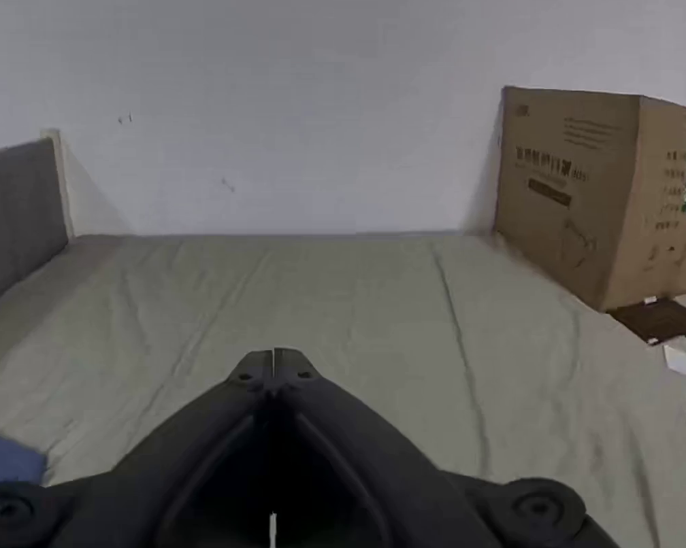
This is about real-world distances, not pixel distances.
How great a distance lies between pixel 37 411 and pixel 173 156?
87.5 centimetres

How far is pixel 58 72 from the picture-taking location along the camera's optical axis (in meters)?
0.890

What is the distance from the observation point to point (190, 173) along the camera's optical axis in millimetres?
1120

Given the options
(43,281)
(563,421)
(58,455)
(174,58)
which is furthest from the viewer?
(174,58)

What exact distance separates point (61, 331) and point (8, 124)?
90.7cm

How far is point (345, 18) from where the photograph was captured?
98.3 cm

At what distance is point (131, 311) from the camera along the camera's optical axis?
756 millimetres

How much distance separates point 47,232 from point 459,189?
135.9cm

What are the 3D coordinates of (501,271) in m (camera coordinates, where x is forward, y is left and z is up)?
(1.035, -0.441, -0.007)

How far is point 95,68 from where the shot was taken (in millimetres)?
913

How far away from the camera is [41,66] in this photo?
866mm

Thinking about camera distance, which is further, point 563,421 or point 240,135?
point 240,135

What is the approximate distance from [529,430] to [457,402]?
0.405 ft

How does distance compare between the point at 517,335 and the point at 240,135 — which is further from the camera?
the point at 240,135

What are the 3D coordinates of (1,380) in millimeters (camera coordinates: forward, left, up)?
(487, 574, -227)

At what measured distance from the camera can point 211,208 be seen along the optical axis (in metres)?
1.180

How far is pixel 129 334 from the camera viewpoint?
0.680 metres

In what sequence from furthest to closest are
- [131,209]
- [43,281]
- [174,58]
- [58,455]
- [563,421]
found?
1. [131,209]
2. [174,58]
3. [43,281]
4. [563,421]
5. [58,455]

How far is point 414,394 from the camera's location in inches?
23.98

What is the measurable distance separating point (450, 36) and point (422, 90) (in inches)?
8.09

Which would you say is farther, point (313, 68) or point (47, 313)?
point (313, 68)

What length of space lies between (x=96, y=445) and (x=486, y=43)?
143.2 centimetres

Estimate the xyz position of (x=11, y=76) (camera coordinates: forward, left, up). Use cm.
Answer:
(85.1, 111.8, 63.3)
